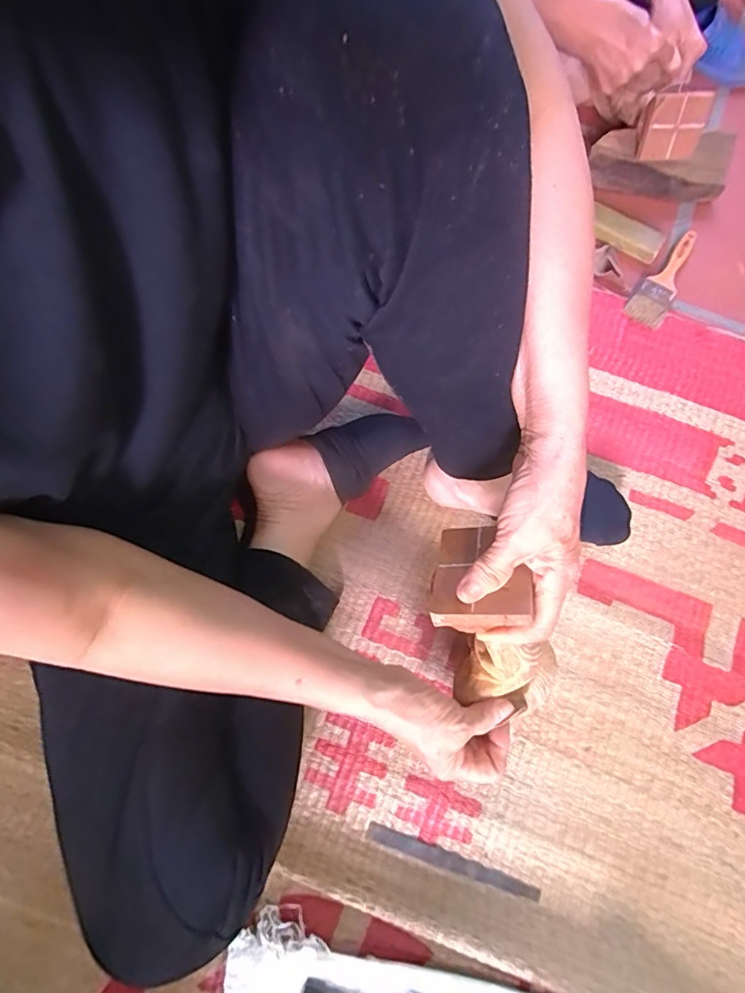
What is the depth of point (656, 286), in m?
0.647
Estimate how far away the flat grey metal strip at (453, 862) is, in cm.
45.3
